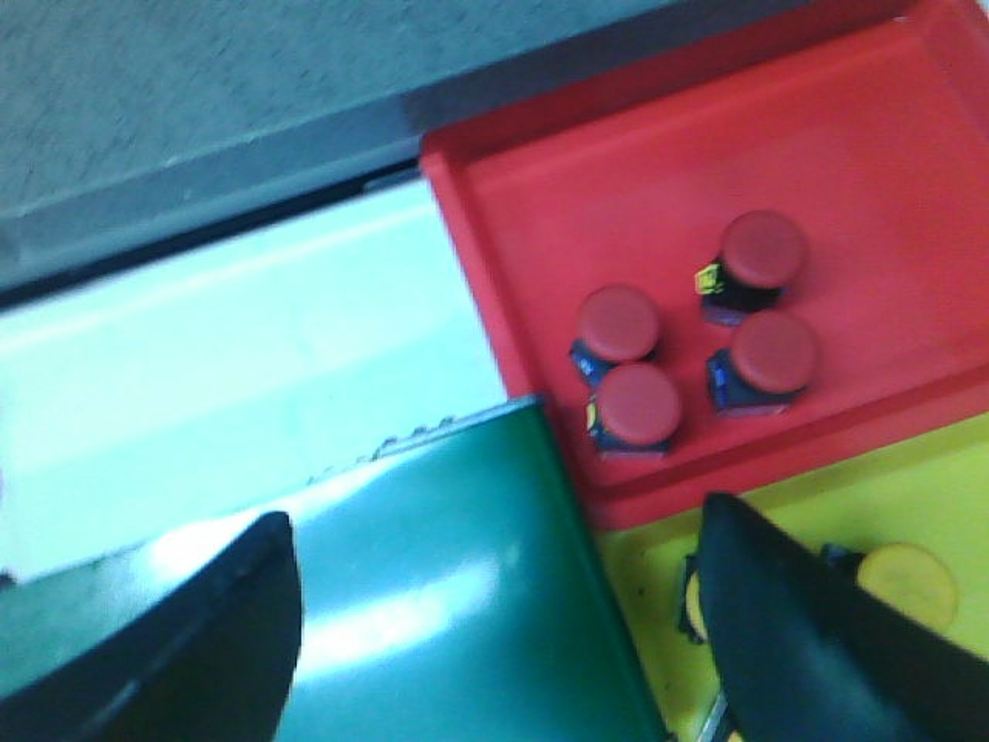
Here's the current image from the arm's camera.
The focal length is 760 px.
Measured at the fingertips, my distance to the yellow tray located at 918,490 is 13.4 inches.
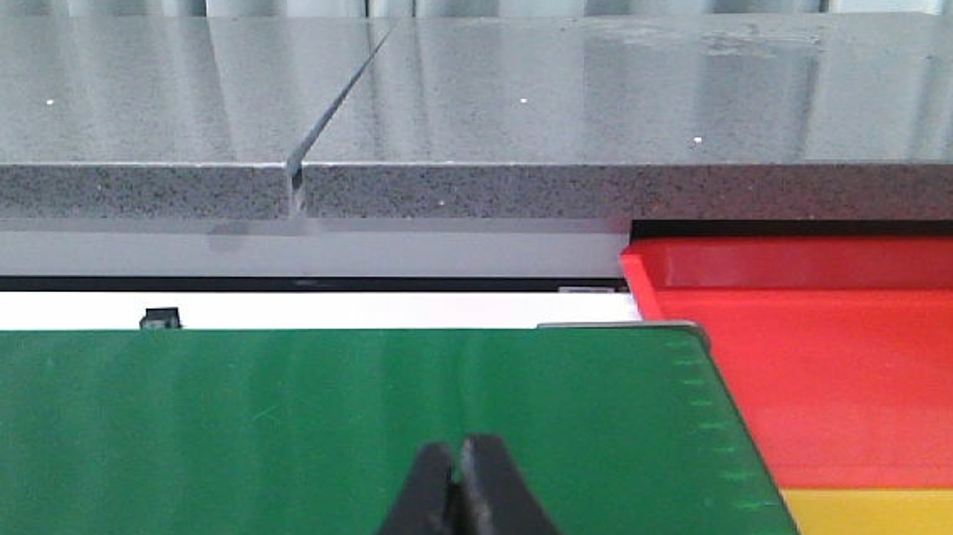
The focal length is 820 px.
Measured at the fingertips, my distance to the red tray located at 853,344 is 17.6 inches.
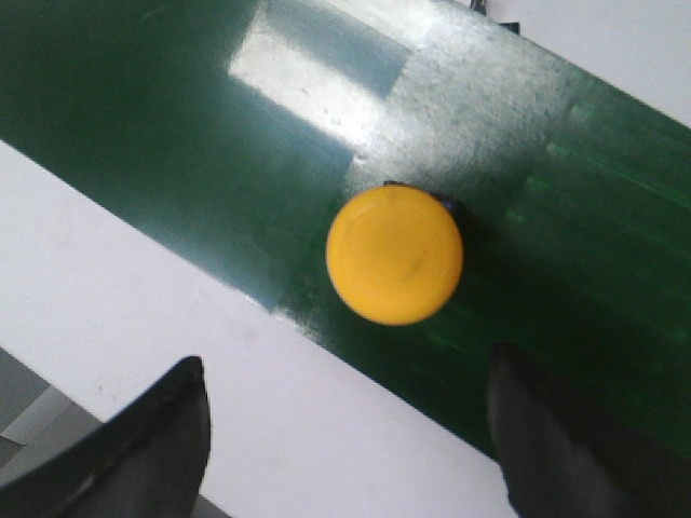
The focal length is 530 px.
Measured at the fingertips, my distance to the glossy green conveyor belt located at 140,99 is 7.1 inches.
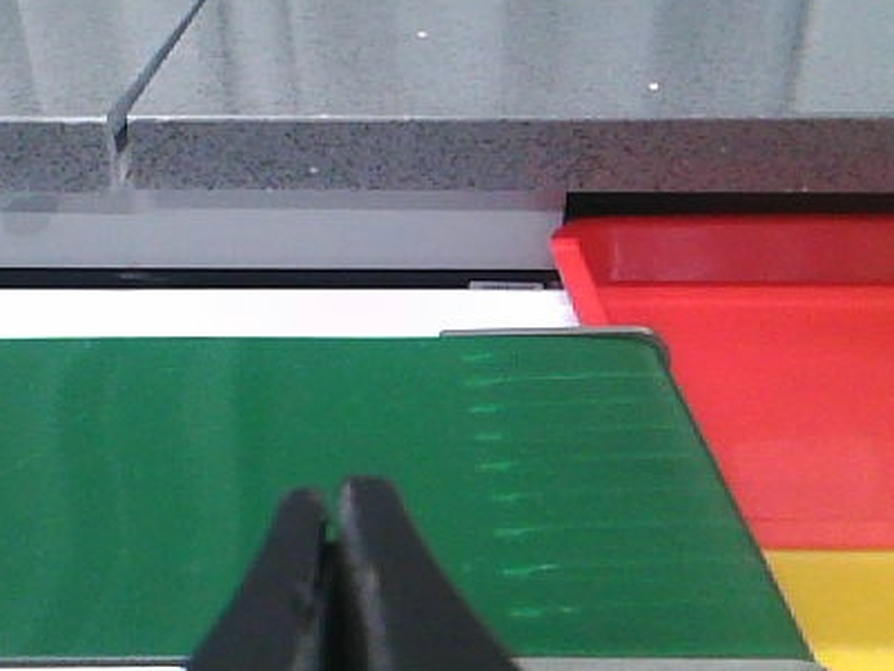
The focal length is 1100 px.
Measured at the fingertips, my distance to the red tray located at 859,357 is 17.7 inches.
